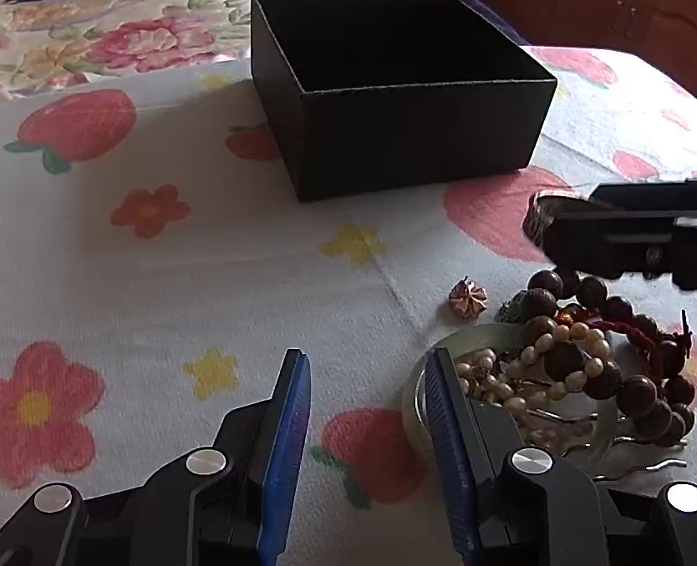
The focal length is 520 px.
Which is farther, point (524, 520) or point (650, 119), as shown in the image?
point (650, 119)

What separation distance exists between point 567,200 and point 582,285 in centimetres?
3.5

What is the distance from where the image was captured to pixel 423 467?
15.6 centimetres

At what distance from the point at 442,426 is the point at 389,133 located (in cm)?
14.8

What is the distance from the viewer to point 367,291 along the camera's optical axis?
0.200m

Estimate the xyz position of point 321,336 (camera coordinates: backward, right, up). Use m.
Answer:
(-0.185, -0.010, -0.020)

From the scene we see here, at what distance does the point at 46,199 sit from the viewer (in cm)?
21.7

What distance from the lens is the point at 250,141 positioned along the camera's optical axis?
257mm

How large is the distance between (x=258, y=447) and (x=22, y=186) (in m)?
0.218

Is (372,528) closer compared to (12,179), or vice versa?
(372,528)

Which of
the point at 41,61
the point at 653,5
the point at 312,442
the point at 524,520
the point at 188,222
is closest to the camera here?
the point at 524,520

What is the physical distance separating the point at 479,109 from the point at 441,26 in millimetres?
115

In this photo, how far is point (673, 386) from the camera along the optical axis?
16.7 centimetres

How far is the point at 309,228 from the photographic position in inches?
8.65

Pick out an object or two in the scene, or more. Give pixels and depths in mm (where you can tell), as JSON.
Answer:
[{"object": "jewelry dish", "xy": [413, 404]}, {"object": "floral-clothed worktop", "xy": [37, 254], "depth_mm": 196}]

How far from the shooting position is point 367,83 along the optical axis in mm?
297

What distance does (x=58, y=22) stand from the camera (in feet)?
3.167

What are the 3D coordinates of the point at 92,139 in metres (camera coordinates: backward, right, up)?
(-0.249, -0.141, 0.075)
